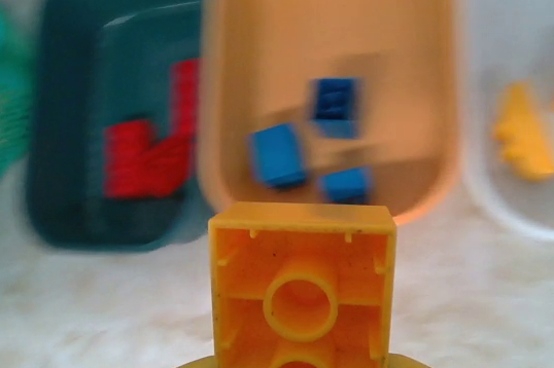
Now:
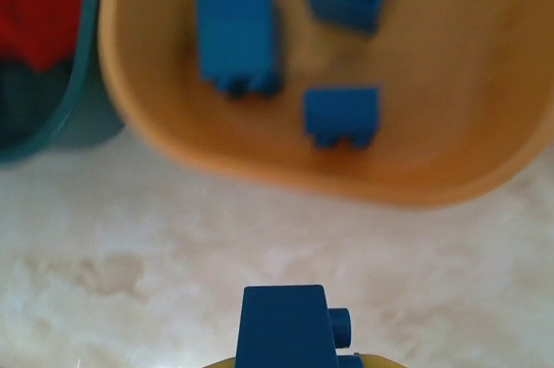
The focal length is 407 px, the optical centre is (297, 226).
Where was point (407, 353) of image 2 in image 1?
[430, 345]
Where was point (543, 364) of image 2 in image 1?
[534, 336]
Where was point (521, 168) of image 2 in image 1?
[444, 191]
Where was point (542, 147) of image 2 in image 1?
[453, 177]
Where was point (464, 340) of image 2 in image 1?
[469, 328]
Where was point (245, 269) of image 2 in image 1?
hidden
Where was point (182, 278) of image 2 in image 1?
hidden
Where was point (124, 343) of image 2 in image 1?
out of view
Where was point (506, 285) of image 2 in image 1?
[488, 281]
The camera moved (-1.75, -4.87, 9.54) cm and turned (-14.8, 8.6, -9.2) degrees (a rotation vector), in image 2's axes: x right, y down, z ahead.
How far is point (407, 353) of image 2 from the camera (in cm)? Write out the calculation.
Same point in image 1: (430, 345)
Lens distortion: small
Without the rotation = (430, 345) rotated by (14.8, -8.6, 9.2) degrees = (350, 248)
Disparity in y = 248 - 353 = -105 px
Pixels from centre = 248 - 226 = 22 px
Depth = (focal length · move down - pixels from centre · move ahead) / disparity = (407 · (-4.87) - 22 · 9.54) / (-105) = (-1982.09 - 209.88) / (-105) = -2191.97 / (-105) = 20.9 cm
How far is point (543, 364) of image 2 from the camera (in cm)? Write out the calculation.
Same point in image 1: (534, 336)
Lens distortion: small
Without the rotation = (534, 336) rotated by (14.8, -8.6, 9.2) degrees = (440, 253)
Disparity in y = 253 - 364 = -111 px
Pixels from centre = 253 - 226 = 27 px
Depth = (focal length · move down - pixels from centre · move ahead) / disparity = (407 · (-4.87) - 27 · 9.54) / (-111) = (-1982.09 - 257.58) / (-111) = -2239.67 / (-111) = 20.2 cm
